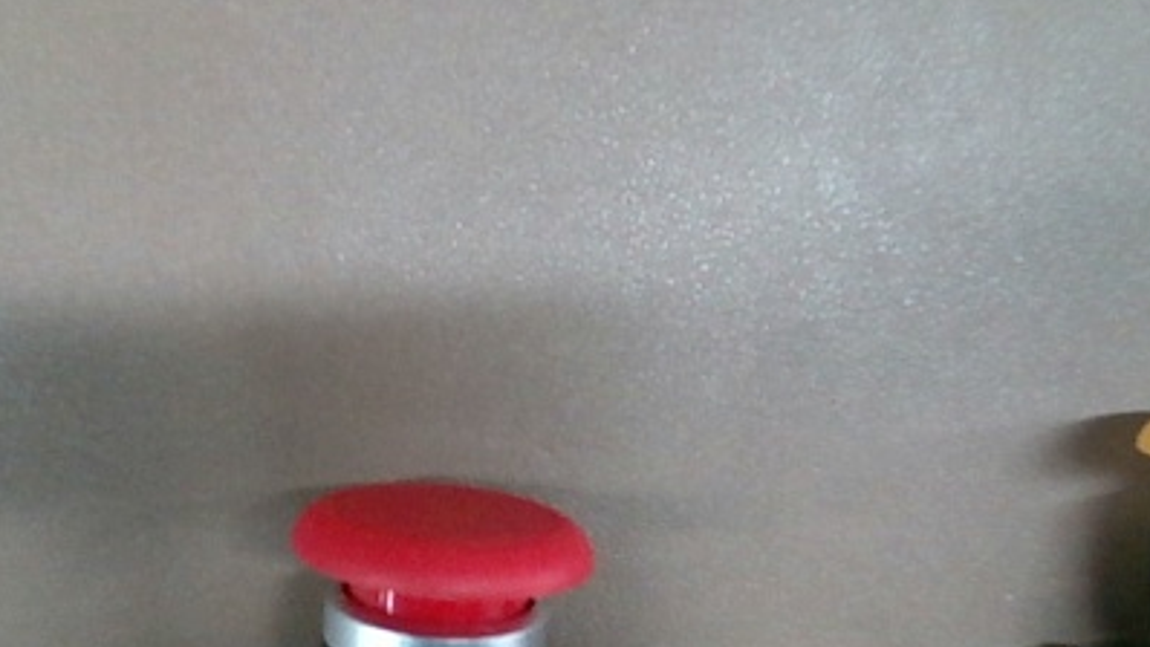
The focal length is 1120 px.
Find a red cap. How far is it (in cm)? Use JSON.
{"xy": [434, 556], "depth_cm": 13.2}
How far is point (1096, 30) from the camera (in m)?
0.157
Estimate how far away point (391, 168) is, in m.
0.157
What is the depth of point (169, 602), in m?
0.161
